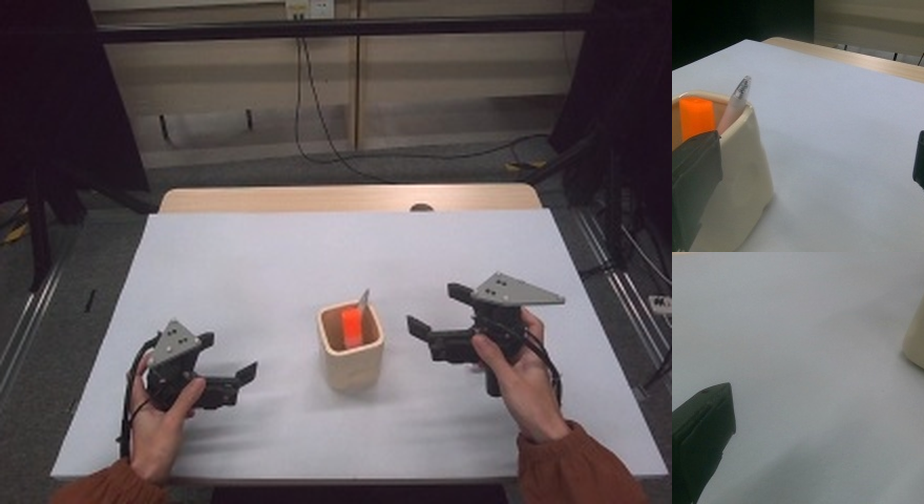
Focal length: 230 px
[request] Please report the distance between the lens and the spot at <812, 473>. Use millimetres.
[reply] 135 millimetres
[request] In this image, which is closer: the spot at <679, 479> or the spot at <715, 299>?
[reply] the spot at <679, 479>
[request] Could you work out the distance between the spot at <859, 438> and the spot at <715, 299>, in millimetres?
[reply] 211 millimetres
[request] What's the distance from my viewpoint to the spot at <859, 438>, in millimetres?
[reply] 152 millimetres
[request] In this image, is the spot at <851, 452> over 200 millimetres away from the camera?
[reply] no
[request] What's the z-distance of the spot at <753, 279> from the camera, in millimetres?
[reply] 294 millimetres
